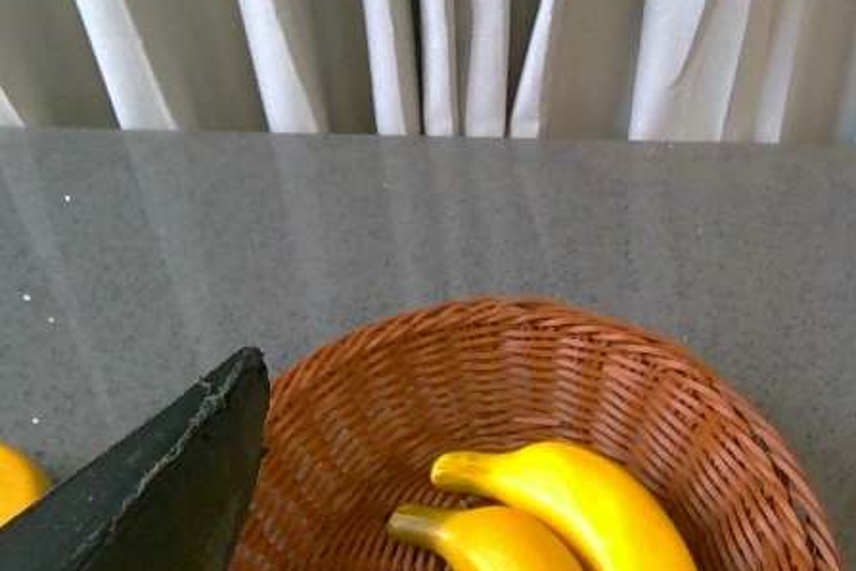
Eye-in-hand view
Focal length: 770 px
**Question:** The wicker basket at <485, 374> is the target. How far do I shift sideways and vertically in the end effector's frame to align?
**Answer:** left by 0.026 meters and down by 0.184 meters

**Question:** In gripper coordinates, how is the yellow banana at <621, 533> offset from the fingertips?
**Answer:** right by 0.028 meters, down by 0.170 meters and forward by 0.101 meters

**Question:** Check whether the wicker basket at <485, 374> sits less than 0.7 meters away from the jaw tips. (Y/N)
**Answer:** Y

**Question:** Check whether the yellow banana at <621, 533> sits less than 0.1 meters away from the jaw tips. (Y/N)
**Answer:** N

